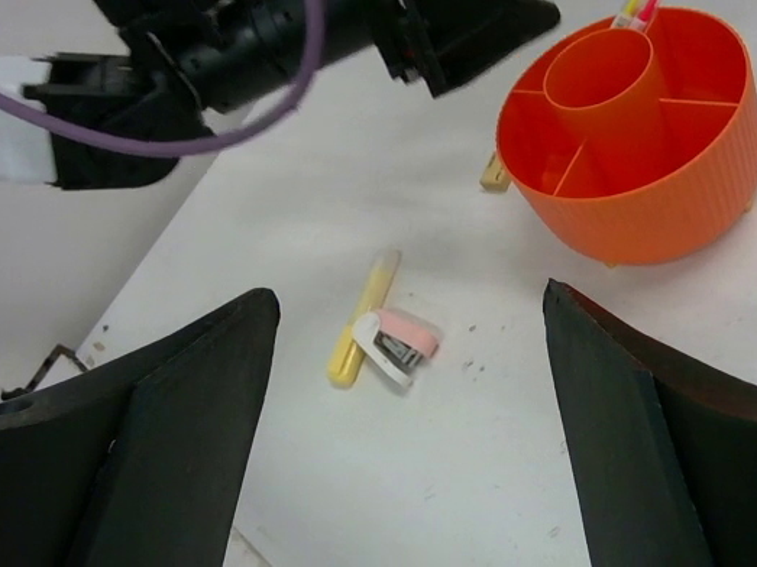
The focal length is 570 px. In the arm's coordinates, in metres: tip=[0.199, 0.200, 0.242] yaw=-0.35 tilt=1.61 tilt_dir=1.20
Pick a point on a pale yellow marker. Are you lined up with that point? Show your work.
Pale yellow marker: pixel (348, 356)
Spot straight below the gripper: (649, 511)
Gap right in the picture ≈ -0.192 m
Gap up in the picture ≈ 0.135 m
Picture right, in the arm's axes = (cos(yaw), sin(yaw)) = (cos(-0.35), sin(-0.35)) = (0.939, -0.343)
Picture up, in the arm's axes = (-sin(yaw), cos(yaw)) = (0.343, 0.939)
Move = gap right × picture right + gap up × picture up = -0.192 × (0.939, -0.343) + 0.135 × (0.343, 0.939) = (-0.134, 0.193) m
Target = tip + move = (0.199, 0.200) + (-0.134, 0.193) = (0.065, 0.393) m
Length of the move = √((-0.134)² + 0.193²) = 0.235 m
Lined up (within 0.02 m)? 0.235 ≥ 0.02, so no
